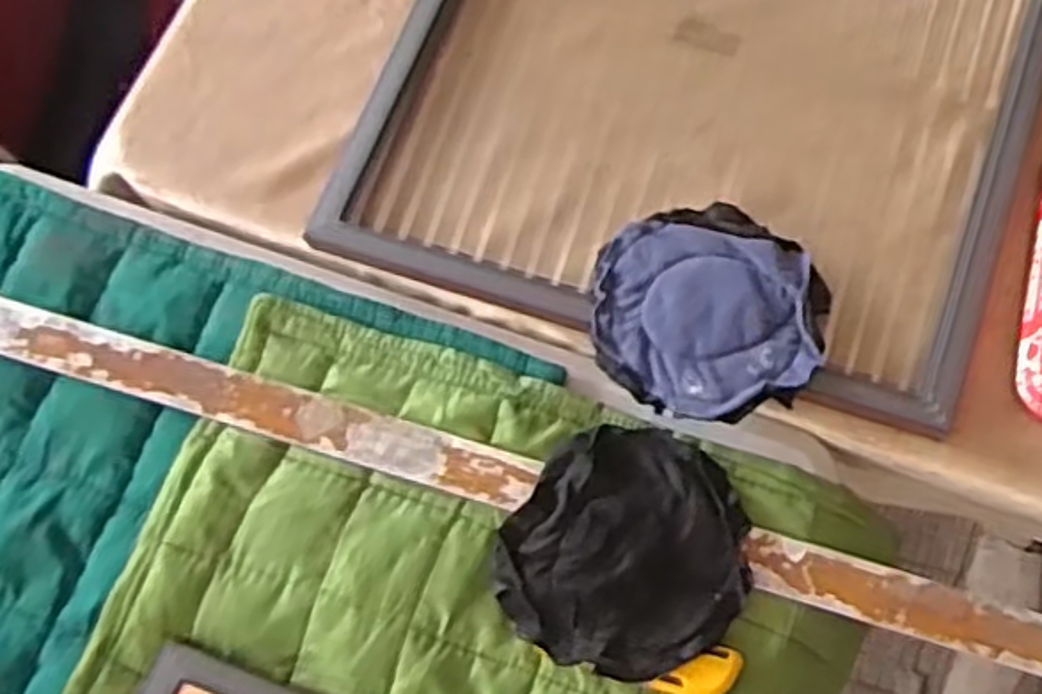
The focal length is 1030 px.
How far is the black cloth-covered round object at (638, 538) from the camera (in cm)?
66.6
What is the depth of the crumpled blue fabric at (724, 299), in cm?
70.2
